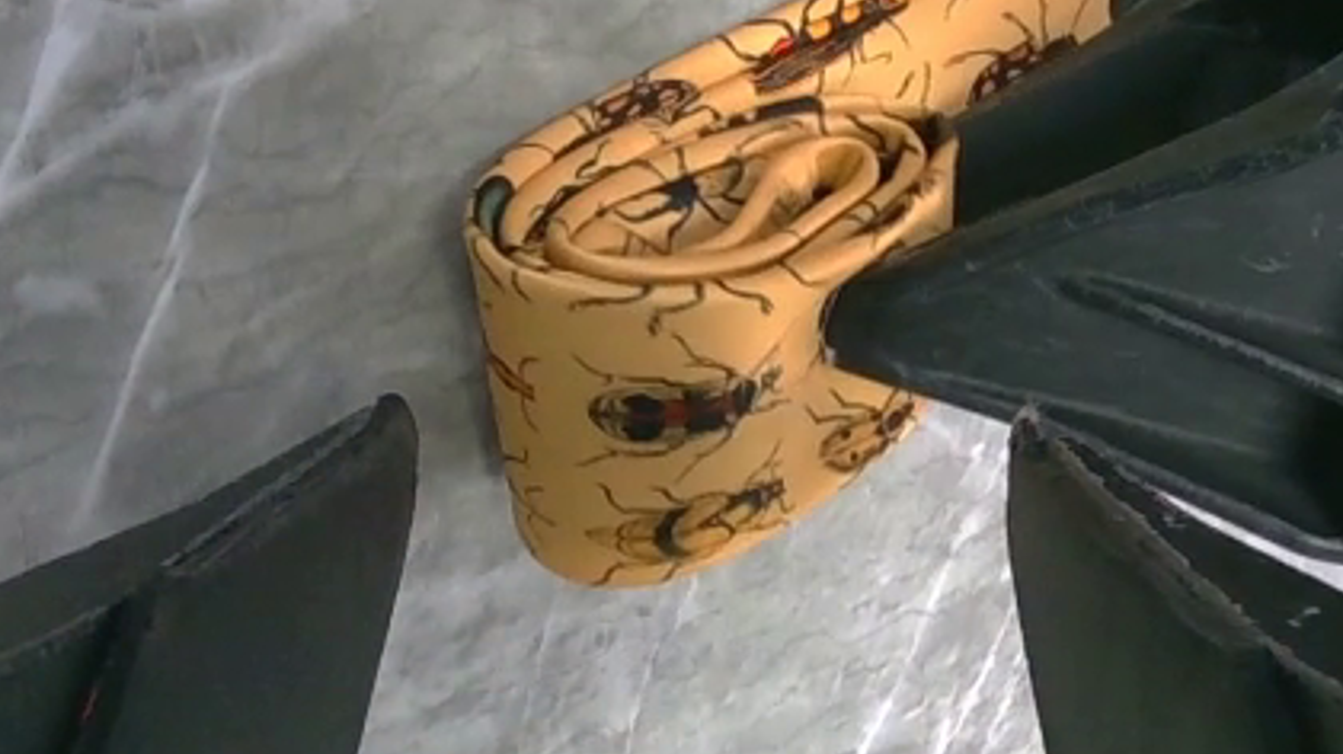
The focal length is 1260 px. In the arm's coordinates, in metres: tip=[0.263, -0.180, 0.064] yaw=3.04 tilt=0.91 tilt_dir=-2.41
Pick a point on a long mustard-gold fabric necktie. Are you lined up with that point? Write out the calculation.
Long mustard-gold fabric necktie: at (666, 238)
Going straight down, the gripper lands at: (595, 389)
Error right in the image ≈ 0.016 m
Error up in the image ≈ 0.017 m
Image right, in the arm's axes = (cos(yaw), sin(yaw)) = (cos(3.04), sin(3.04)) = (-0.995, 0.101)
Image up, in the arm's axes = (-sin(yaw), cos(yaw)) = (-0.101, -0.995)
Move = error right × image right + error up × image up = 0.016 × (-0.995, 0.101) + 0.017 × (-0.101, -0.995) = (-0.018, -0.015) m
New position = tip + move = (0.263, -0.180) + (-0.018, -0.015) = (0.245, -0.195) m
Length of the move = √((-0.018)² + (-0.015)²) = 0.023 m
Lined up (within 0.02 m)? 0.023 ≥ 0.02, so no
